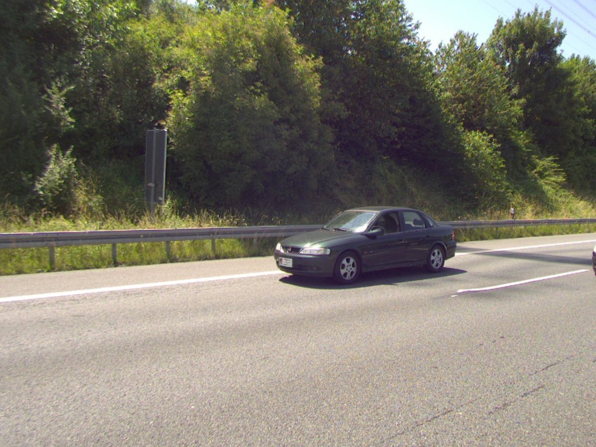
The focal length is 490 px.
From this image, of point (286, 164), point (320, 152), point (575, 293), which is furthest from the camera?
point (320, 152)

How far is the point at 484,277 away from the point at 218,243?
23.6ft

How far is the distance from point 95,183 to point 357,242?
10773mm

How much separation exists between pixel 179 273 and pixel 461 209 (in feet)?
64.0

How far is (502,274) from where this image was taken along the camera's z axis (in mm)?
10216

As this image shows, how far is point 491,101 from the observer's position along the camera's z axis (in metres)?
33.2

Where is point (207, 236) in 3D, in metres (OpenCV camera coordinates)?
(-2.43, 0.33, 13.36)

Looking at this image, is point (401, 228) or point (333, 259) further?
point (401, 228)

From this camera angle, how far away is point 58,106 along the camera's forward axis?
1598cm

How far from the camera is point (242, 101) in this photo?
53.7 feet

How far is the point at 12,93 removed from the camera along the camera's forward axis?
14.7m

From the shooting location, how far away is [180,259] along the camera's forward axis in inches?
499

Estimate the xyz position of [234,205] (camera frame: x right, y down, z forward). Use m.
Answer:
(-2.37, -0.66, 18.58)

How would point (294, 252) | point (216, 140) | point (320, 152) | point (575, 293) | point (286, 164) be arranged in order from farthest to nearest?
point (320, 152)
point (286, 164)
point (216, 140)
point (294, 252)
point (575, 293)

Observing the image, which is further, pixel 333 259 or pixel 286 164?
pixel 286 164

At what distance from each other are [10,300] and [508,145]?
3414cm

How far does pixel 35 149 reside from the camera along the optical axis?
15300 mm

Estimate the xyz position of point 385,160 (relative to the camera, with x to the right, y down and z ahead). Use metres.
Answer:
(4.96, -3.44, 27.48)

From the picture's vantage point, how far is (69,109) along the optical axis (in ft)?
54.8

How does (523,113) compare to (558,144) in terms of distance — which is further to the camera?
(558,144)

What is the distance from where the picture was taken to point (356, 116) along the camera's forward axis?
25.9 m

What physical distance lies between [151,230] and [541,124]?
1554 inches

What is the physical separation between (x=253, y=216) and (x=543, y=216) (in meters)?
20.0
